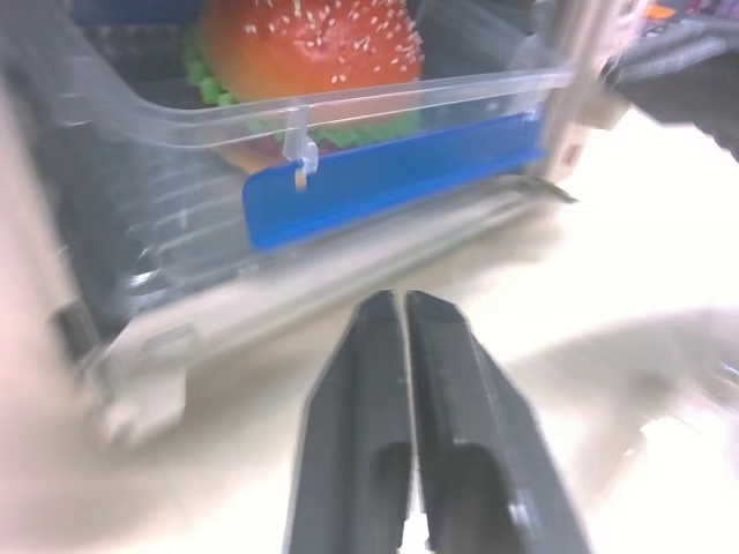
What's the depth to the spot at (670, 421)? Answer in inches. 7.1in
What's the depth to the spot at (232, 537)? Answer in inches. 5.1in
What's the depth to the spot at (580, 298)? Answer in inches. 9.2in
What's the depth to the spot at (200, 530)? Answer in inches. 5.2in
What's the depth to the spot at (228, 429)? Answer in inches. 6.1in
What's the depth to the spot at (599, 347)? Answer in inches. 8.2in
